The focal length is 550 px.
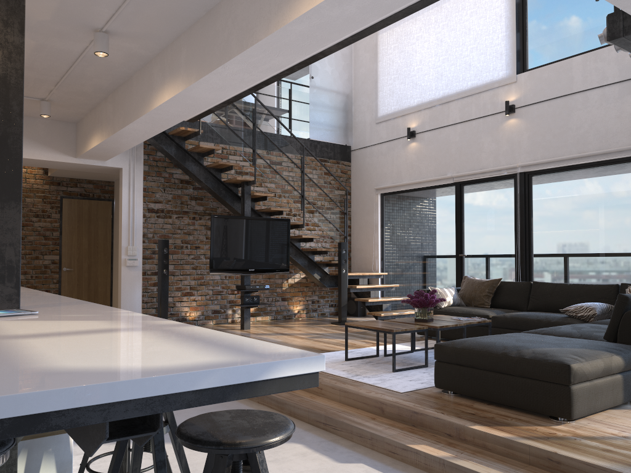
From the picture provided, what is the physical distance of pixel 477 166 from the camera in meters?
7.43

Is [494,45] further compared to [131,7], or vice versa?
[494,45]

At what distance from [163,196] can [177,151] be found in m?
0.73

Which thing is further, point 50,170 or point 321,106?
point 321,106

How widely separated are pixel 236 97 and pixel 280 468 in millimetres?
4030

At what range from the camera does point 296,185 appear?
771 cm

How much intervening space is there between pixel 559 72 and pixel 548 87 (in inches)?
7.7

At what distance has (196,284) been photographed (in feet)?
25.6

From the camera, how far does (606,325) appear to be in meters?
4.60

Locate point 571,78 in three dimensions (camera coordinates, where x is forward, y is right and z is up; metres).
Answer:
(6.39, 2.99, 1.95)

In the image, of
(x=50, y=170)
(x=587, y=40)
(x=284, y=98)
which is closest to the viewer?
(x=587, y=40)

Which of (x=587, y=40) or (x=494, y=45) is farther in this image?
(x=494, y=45)

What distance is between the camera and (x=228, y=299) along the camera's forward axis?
811 cm

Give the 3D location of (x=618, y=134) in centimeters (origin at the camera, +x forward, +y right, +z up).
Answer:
(595, 330, 120)

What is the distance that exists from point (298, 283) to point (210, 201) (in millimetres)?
1994

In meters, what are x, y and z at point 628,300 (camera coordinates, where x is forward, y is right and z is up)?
(3.77, 2.16, -0.39)

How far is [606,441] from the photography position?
9.11ft

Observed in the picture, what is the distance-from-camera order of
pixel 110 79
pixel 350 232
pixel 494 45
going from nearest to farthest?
pixel 110 79
pixel 494 45
pixel 350 232

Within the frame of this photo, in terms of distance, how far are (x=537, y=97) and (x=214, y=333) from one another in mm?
6337

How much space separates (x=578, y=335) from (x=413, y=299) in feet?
4.65

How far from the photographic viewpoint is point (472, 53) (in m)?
7.51

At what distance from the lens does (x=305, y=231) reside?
8.97m

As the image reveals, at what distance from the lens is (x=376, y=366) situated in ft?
15.6
